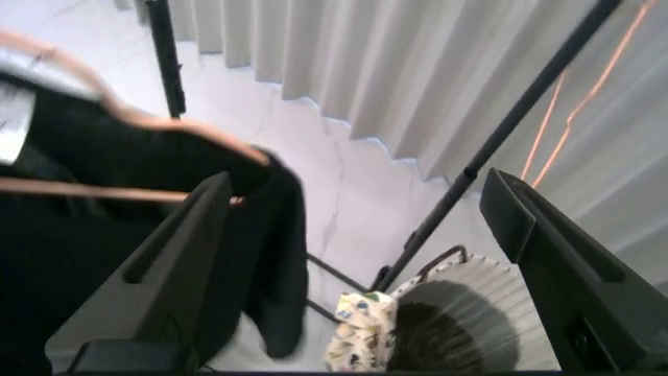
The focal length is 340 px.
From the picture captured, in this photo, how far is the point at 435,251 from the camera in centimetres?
134.6

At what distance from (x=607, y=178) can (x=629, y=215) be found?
0.575 ft

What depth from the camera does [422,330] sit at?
42.98 inches

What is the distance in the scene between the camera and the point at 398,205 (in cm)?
144.5

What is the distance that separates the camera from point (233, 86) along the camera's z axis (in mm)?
1682

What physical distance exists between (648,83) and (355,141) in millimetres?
1026

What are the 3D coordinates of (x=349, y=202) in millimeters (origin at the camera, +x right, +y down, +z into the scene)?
(72, 57, 1403)

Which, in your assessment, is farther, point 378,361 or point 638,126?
point 638,126

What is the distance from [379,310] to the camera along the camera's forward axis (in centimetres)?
68.0

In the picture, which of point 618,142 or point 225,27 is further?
point 225,27

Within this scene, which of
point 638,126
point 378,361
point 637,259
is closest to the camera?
point 378,361

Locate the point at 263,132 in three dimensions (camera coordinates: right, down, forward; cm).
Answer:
(-30.9, -25.4, 154.3)

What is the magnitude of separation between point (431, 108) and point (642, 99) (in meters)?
0.62

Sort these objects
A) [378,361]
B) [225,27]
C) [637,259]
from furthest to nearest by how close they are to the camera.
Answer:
1. [225,27]
2. [637,259]
3. [378,361]

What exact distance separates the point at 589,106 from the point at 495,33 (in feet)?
1.20

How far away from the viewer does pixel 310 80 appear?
1637 mm

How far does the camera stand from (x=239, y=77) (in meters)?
1.73

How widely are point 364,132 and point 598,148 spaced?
2.874 ft

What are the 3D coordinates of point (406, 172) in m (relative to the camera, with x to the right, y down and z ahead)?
(0.341, -0.070, 1.552)

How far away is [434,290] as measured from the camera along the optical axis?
0.97m

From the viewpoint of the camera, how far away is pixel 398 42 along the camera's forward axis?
1.25 meters

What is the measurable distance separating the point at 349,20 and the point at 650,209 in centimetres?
123.7

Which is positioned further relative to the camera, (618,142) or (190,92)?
(190,92)
